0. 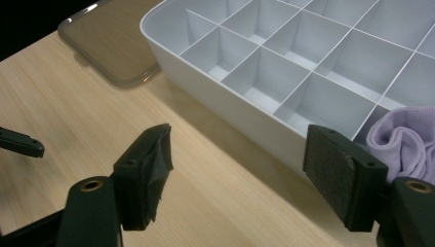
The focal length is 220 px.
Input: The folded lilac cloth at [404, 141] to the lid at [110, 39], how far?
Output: 402 mm
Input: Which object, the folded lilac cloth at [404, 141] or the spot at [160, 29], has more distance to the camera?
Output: the spot at [160, 29]
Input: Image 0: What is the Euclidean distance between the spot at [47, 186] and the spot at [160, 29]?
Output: 220 mm
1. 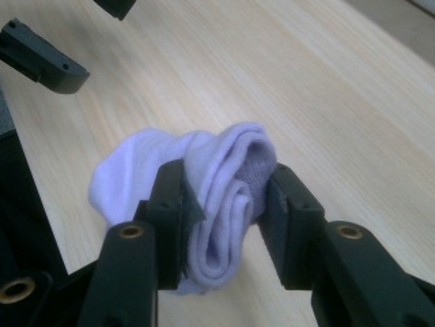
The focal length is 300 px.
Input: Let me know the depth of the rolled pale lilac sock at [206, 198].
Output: 80 mm
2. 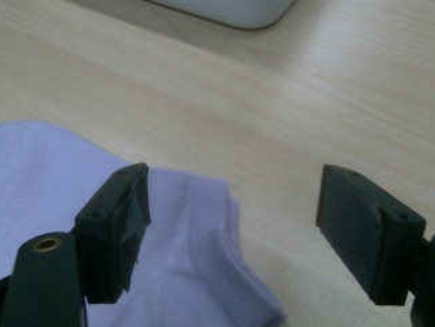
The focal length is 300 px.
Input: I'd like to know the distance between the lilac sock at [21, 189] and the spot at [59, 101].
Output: 65 mm
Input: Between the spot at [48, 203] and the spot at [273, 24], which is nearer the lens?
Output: the spot at [48, 203]
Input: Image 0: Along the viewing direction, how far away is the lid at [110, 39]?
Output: 364 mm
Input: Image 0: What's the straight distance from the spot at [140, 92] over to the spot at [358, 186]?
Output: 277 mm
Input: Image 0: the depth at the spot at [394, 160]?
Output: 158 mm
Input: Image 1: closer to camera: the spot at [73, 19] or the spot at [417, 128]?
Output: the spot at [417, 128]
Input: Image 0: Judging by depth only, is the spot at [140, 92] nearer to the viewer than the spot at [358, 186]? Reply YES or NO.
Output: NO
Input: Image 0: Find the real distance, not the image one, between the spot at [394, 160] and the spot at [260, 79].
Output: 162 mm
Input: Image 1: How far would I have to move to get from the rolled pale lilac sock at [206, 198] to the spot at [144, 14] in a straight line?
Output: 192 mm
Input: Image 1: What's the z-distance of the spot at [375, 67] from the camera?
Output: 188 mm
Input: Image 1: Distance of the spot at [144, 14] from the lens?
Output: 219 mm
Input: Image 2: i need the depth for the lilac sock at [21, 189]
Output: 155 mm
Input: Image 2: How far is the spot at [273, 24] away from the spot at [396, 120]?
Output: 113 mm
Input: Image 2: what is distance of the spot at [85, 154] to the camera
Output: 166 mm
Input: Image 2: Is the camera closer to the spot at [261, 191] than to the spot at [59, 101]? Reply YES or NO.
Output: YES
